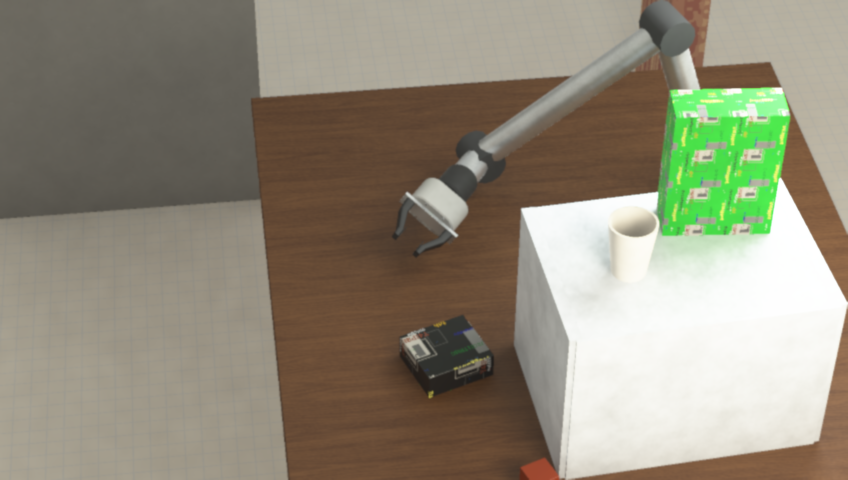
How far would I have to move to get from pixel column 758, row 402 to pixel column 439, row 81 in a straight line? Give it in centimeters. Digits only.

199

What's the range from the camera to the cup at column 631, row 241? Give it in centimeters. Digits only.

250

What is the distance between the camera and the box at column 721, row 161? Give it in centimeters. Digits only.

255

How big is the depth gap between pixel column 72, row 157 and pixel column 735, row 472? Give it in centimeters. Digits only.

134

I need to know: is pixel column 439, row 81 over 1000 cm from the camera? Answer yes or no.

No

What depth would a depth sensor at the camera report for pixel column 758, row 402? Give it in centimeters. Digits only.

262

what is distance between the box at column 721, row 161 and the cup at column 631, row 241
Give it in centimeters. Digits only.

17

